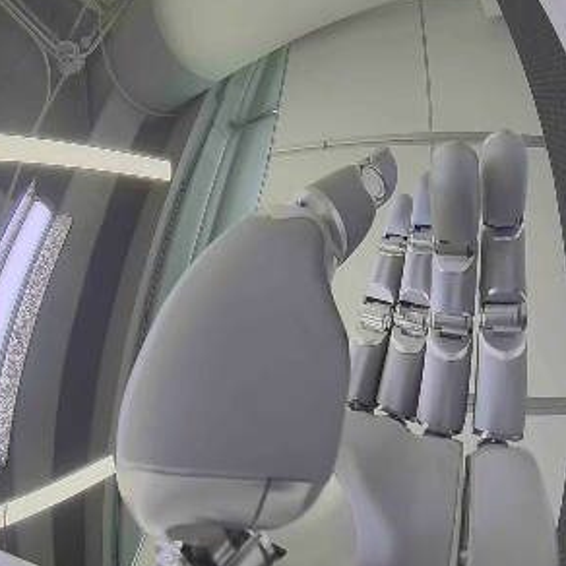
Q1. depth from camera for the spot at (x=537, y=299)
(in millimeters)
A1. The spot at (x=537, y=299) sits about 640 mm away.

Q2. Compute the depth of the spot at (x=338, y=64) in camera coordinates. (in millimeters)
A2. Its depth is about 1257 mm.

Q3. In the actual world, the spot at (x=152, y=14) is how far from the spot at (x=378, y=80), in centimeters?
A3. It comes to 129.6 cm.

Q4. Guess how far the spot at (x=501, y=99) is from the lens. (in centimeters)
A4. I'd say 75.9 cm.

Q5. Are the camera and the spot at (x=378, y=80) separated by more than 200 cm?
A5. No

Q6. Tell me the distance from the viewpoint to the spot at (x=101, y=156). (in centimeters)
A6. 111.5 cm.

